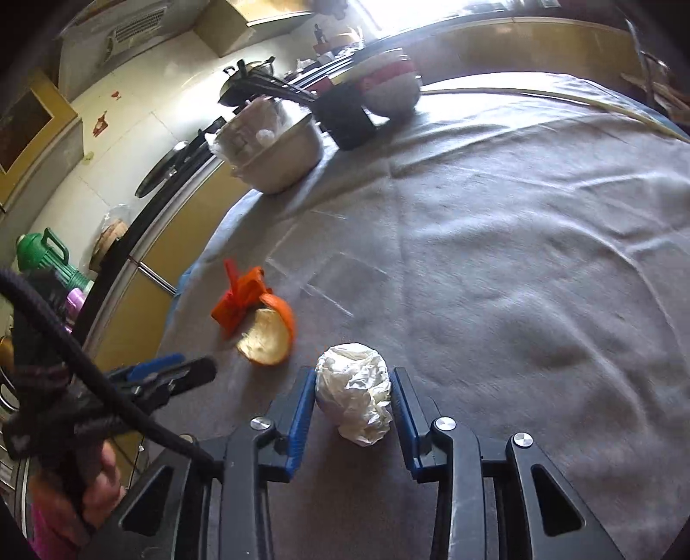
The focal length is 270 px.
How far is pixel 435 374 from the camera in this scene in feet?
0.410

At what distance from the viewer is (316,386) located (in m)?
0.109

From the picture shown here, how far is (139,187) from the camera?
1.557ft

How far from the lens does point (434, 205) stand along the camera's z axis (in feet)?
0.634

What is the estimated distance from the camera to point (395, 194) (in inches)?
9.00

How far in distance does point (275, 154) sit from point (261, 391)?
0.335m

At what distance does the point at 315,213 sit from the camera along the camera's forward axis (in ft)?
0.952

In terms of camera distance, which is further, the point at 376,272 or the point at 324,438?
the point at 376,272

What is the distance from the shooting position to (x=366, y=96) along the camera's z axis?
311 mm

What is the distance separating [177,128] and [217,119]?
1.122 ft

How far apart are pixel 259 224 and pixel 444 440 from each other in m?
0.384

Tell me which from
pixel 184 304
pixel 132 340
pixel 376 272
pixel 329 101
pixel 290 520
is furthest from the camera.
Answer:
pixel 132 340

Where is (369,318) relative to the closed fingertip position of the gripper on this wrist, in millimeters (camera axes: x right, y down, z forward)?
(12, -27, 39)

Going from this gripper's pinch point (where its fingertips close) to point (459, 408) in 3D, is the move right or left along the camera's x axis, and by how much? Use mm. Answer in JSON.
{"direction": "right", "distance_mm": 50}

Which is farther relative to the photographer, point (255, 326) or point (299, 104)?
point (299, 104)

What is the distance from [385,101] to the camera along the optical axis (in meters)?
0.317

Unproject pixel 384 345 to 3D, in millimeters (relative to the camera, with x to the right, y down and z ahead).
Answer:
(20, 24, 151)

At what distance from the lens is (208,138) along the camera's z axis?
1.199 feet

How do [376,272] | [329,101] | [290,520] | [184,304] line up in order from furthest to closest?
[184,304], [329,101], [376,272], [290,520]

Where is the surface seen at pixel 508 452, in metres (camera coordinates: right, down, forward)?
(0.047, 0.044, 0.059)

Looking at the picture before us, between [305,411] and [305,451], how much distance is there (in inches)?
2.66

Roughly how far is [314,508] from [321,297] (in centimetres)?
14.8

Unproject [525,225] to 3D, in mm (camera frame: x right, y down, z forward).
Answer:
(114, -51, 139)

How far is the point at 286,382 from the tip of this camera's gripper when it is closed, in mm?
66

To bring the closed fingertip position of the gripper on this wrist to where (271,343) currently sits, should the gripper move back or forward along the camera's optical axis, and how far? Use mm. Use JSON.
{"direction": "forward", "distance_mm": 55}

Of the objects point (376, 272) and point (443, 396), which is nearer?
point (443, 396)

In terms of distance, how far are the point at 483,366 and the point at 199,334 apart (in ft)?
1.001
